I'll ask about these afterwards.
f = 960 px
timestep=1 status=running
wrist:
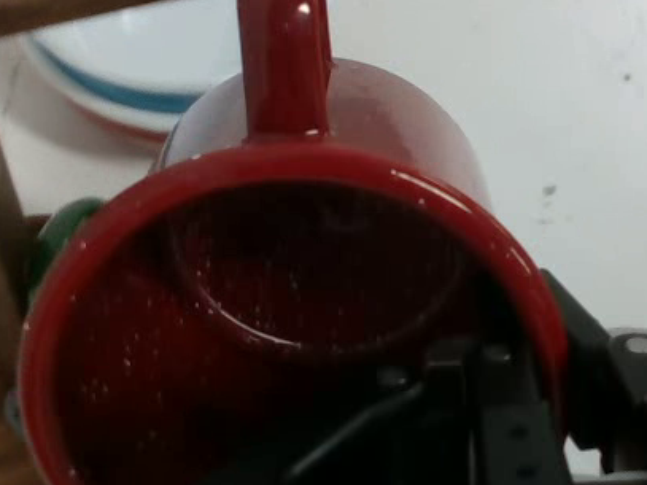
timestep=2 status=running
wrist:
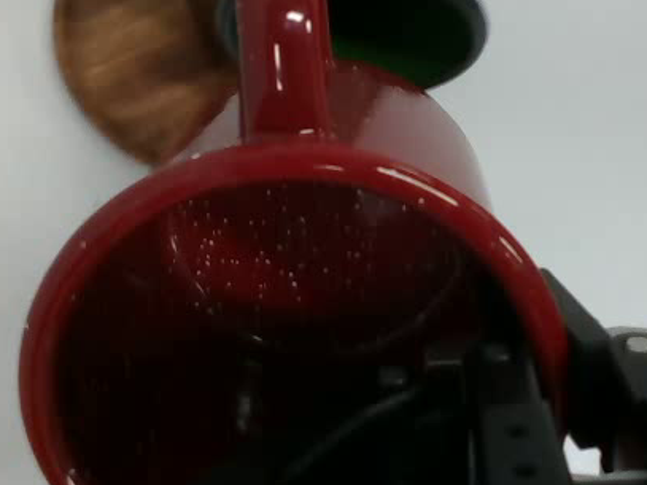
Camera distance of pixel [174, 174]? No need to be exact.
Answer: Roughly 146 mm.
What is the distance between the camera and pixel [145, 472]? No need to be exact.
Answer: Pixel [145, 472] sits about 190 mm away.
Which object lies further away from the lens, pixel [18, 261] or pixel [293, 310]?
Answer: The more distant is pixel [18, 261].
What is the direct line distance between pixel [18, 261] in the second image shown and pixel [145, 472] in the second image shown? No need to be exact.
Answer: About 221 mm.
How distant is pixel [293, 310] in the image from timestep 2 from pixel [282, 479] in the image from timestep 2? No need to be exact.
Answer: Straight line: 105 mm.
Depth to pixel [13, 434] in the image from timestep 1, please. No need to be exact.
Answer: Maybe 411 mm.
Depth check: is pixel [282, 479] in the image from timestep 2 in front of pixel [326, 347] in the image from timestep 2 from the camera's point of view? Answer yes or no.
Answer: Yes.
